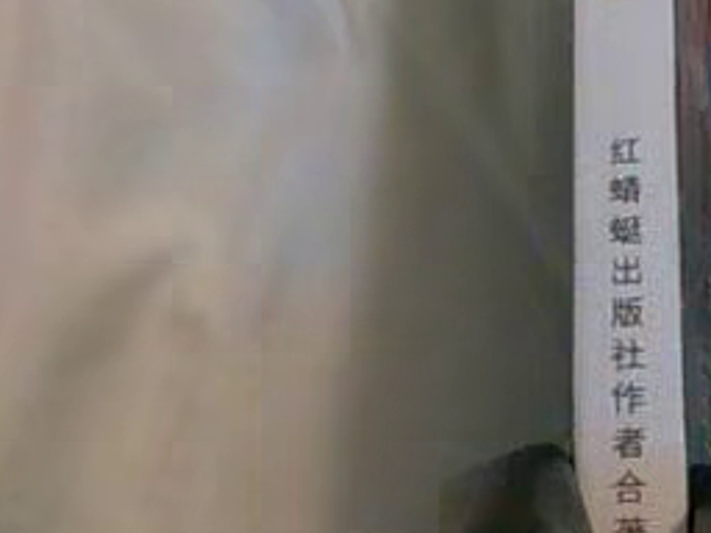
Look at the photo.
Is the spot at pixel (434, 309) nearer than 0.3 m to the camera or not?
Yes.
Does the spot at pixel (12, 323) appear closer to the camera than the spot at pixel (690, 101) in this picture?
No.
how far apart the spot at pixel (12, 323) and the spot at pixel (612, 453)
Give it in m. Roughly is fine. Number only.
0.08
